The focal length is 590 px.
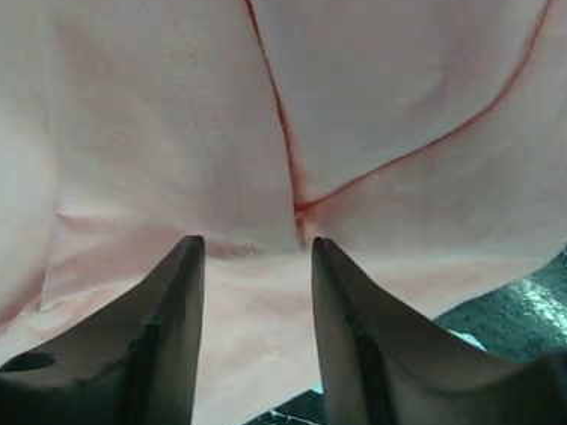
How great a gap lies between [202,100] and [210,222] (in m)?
0.04

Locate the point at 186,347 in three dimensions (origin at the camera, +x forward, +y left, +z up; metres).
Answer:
(0.110, 0.018, -0.025)

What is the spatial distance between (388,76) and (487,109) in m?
0.02

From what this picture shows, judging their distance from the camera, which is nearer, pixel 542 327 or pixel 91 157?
pixel 91 157

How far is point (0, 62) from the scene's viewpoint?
0.504ft

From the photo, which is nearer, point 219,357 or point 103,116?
point 103,116

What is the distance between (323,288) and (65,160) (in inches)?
3.53

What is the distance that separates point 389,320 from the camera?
0.10m

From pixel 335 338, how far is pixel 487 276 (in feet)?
0.27

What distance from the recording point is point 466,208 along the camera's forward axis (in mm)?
144

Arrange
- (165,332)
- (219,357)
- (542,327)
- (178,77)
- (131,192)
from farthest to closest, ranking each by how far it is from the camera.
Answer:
(219,357) > (542,327) > (131,192) > (178,77) > (165,332)

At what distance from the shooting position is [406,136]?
5.43 inches

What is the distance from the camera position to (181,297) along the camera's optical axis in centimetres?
10.8

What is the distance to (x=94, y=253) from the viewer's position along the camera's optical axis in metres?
0.18

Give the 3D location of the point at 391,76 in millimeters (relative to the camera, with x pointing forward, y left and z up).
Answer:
(130, -24, 30)

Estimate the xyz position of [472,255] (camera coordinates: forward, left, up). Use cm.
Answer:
(15.5, -4.9, -1.1)

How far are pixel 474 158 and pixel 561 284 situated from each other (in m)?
0.07

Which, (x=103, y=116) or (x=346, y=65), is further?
(x=103, y=116)

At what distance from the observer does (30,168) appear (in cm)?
17.5

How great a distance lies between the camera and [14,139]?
0.556 ft

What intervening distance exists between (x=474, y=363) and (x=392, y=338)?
0.01 meters

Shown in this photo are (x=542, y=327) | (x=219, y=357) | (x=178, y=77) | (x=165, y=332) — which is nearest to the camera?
(x=165, y=332)

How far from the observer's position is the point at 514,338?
0.640 ft
